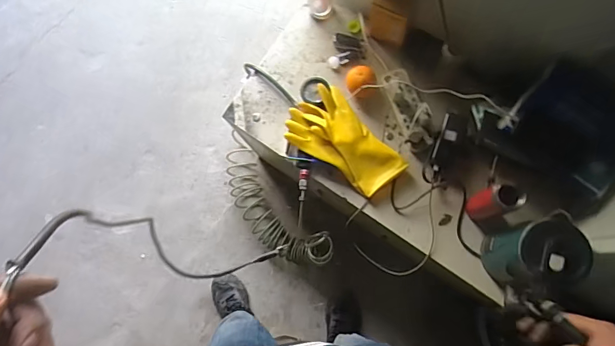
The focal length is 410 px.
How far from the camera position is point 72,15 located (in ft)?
4.59

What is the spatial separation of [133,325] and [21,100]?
81.7cm

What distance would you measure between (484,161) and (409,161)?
149 mm

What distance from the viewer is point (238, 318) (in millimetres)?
797

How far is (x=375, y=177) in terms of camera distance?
34.49 inches

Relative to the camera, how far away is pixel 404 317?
1.11 metres

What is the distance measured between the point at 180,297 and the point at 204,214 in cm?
25.1

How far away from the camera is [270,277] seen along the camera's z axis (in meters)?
1.17

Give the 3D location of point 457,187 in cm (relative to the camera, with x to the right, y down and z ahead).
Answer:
(30.5, 2.9, 83.6)

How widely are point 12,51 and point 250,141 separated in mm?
891

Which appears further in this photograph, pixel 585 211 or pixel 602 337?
pixel 585 211

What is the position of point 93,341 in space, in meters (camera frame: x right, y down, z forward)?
(-0.629, 0.495, 1.207)

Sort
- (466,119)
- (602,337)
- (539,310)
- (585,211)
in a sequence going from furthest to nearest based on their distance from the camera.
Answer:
(466,119)
(585,211)
(539,310)
(602,337)

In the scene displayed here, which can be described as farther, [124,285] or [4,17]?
[4,17]

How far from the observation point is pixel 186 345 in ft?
3.86

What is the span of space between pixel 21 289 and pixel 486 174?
759 millimetres

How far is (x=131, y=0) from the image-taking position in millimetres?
1396

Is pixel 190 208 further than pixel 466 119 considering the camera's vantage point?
Yes

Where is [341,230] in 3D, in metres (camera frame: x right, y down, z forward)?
(0.093, 0.159, 1.138)

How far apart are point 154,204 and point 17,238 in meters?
0.44

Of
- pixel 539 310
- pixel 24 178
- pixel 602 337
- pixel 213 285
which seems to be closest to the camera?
pixel 602 337

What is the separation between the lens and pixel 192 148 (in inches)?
50.82

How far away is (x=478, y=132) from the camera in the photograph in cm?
78.2
